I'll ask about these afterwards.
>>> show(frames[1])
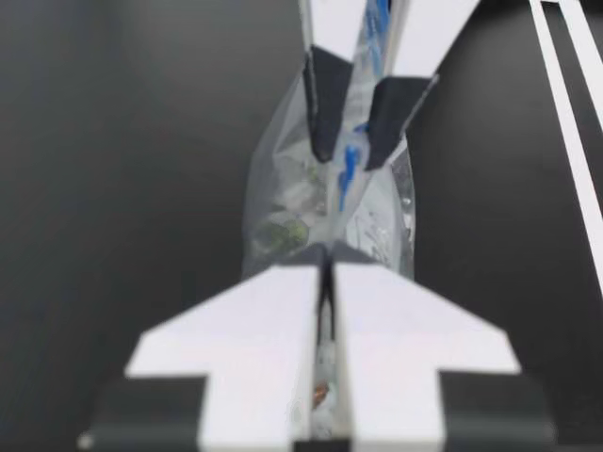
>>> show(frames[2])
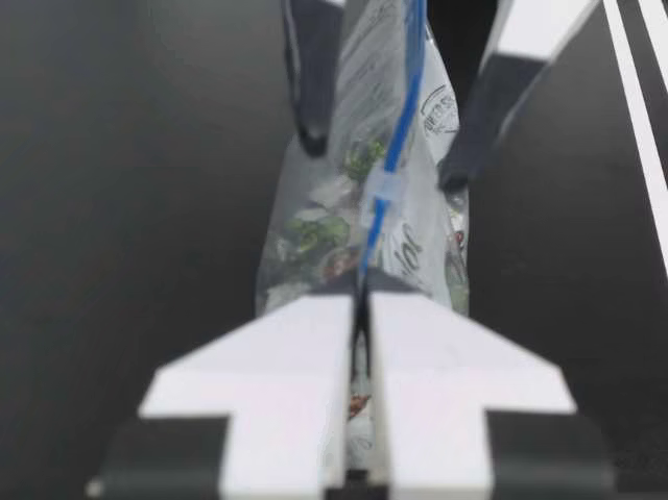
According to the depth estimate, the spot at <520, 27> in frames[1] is 37.6 cm from the camera.
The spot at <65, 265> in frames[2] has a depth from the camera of 28.1 cm.
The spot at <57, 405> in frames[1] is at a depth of 24.3 cm.
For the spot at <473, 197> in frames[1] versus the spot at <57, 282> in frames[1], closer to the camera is the spot at <57, 282> in frames[1].
